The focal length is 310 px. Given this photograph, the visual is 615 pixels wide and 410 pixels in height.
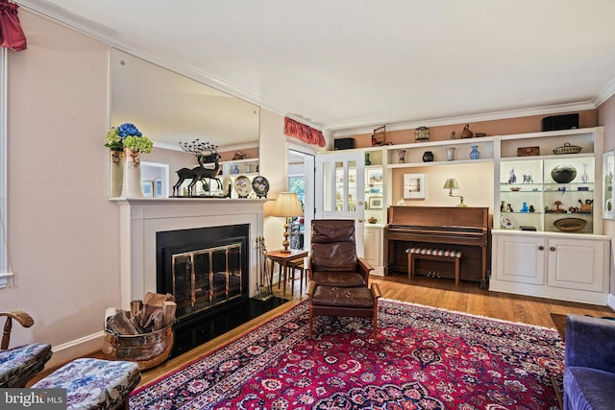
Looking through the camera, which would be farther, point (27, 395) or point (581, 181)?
point (581, 181)

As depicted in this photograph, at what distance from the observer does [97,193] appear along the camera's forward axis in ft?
8.17

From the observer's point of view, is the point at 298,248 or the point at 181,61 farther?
the point at 298,248

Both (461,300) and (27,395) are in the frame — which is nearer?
(27,395)

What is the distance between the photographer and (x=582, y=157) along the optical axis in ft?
13.6

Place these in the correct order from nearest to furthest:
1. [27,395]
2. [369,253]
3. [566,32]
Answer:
[27,395] → [566,32] → [369,253]

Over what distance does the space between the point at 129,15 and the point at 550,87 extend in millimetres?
4444

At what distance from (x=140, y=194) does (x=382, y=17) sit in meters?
2.39

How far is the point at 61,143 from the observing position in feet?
7.48

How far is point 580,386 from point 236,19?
9.88 ft

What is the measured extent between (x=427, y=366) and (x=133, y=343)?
2.18 metres

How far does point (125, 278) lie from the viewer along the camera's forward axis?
2.62 metres

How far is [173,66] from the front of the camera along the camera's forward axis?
304cm

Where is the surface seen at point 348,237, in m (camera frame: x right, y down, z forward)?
(0.51, 0.41, 3.88)

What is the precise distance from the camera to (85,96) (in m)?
2.41

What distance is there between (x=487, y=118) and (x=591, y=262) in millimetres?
2363

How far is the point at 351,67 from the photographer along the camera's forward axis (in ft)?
10.4

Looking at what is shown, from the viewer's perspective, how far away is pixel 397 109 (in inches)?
182

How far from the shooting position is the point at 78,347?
239cm

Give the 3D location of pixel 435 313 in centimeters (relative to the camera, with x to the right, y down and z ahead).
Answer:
(143, 121, 345)

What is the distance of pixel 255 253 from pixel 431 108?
327 centimetres

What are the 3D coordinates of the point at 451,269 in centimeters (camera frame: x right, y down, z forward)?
(231, 104, 498)

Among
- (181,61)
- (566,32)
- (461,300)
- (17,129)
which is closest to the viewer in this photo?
(17,129)
